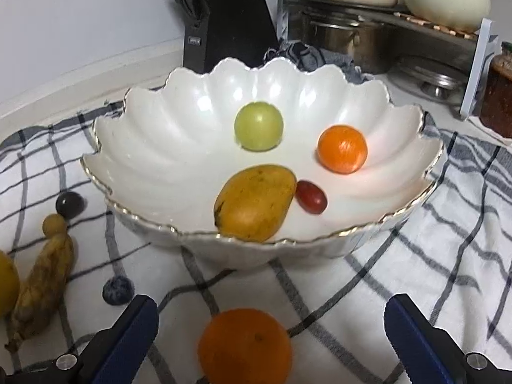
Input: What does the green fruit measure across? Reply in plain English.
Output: I'd say 0.048 m.
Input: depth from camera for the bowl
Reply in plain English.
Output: About 0.297 m.
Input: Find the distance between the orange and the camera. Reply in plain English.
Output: It's roughly 0.131 m from the lens.
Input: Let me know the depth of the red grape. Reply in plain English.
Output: Depth: 0.225 m.
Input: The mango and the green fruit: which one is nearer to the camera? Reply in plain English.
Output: The mango is nearer the lens.
